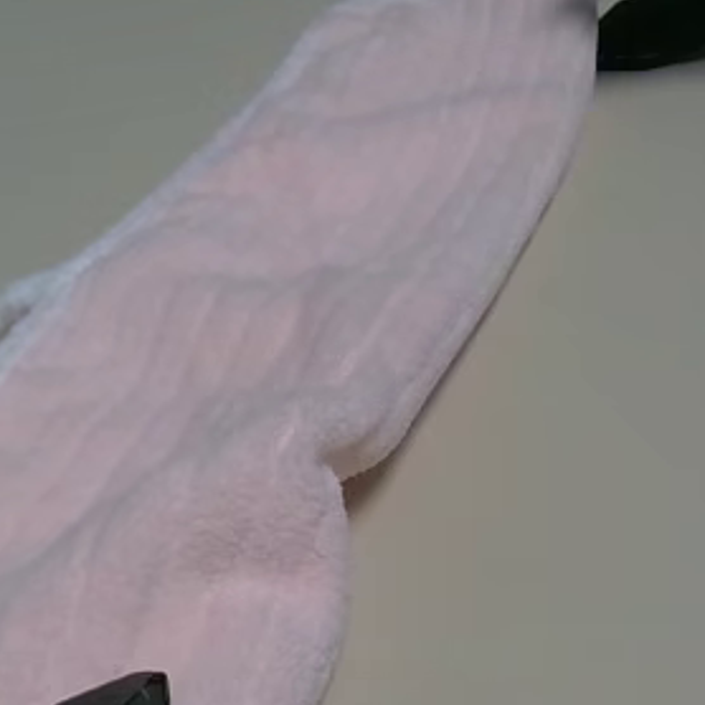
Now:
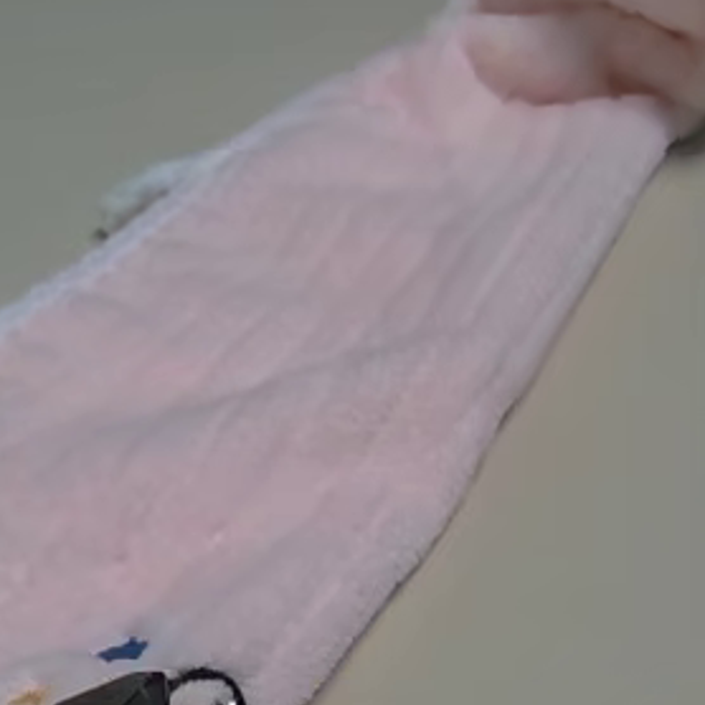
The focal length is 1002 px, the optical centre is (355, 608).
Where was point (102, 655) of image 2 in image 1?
out of view
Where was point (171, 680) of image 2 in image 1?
out of view
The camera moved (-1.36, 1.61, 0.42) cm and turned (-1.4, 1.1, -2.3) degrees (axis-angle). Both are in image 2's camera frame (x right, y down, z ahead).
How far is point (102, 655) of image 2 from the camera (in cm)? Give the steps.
Match in image 1: out of view, so can't triangulate
Estimated depth ≈ 18.2 cm
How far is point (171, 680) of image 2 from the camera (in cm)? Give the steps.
Match in image 1: out of view, so can't triangulate
Estimated depth ≈ 17.3 cm
